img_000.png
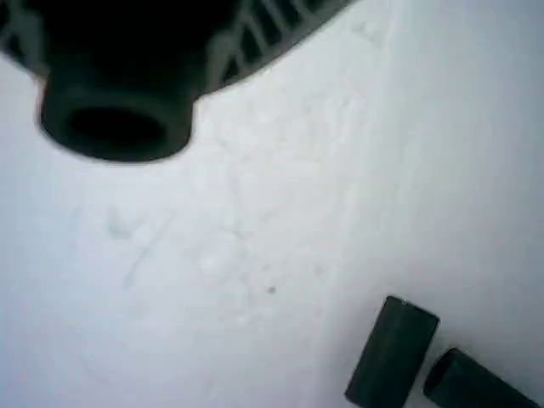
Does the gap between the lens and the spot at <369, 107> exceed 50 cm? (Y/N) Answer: N
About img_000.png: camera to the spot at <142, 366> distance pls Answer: approx. 27.6 cm
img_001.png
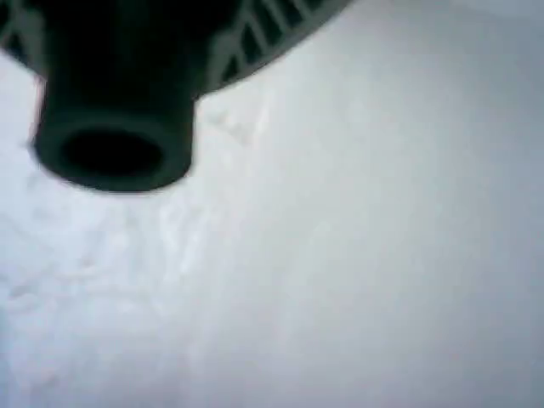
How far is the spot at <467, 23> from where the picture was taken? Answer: approx. 16.9 cm
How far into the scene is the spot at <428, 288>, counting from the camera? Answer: approx. 22.3 cm
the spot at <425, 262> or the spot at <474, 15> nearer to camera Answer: the spot at <474, 15>
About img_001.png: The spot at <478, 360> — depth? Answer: approx. 24.3 cm
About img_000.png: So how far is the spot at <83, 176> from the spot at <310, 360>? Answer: approx. 21.3 cm
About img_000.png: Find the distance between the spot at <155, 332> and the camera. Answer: approx. 27.8 cm
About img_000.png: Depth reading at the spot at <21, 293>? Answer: approx. 26.6 cm
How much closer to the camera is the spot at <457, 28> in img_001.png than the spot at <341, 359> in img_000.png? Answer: 12.5 cm
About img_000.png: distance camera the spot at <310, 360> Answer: approx. 29.2 cm
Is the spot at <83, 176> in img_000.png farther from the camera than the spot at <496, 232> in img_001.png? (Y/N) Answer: Y
